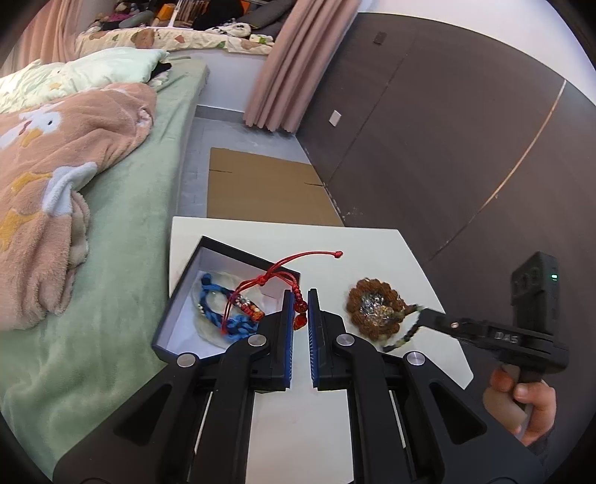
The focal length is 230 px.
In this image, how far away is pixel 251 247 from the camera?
0.300 metres

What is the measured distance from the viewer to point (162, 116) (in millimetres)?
439

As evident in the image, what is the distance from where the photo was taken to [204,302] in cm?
20.7

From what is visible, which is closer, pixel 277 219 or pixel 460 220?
pixel 460 220

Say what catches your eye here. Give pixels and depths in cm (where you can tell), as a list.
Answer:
- red cord bracelet (298, 302)
- open black box (175, 309): 17.3 cm
- dark wall panel (447, 130): 66.2 cm
- small white table (373, 253): 39.6 cm
- blue braided bracelet (220, 309)
- green sheet (123, 223): 23.6 cm

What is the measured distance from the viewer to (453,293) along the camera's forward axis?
0.646 meters

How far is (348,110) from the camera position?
118.1 cm

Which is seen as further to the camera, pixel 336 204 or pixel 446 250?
pixel 336 204

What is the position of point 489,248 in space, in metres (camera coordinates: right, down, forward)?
(0.607, 0.029, 0.538)

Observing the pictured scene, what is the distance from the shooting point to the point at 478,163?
564mm

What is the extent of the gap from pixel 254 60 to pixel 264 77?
210mm

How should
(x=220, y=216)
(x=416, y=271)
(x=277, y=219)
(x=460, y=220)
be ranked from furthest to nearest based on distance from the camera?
1. (x=277, y=219)
2. (x=220, y=216)
3. (x=460, y=220)
4. (x=416, y=271)

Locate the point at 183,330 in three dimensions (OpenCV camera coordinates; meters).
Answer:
(-0.112, 0.089, 0.191)

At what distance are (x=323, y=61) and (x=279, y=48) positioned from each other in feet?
1.062

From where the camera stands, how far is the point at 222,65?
3.825ft

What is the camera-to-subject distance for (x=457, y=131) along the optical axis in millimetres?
622

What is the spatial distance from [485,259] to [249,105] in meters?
1.595

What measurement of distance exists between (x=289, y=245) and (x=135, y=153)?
1.105 ft
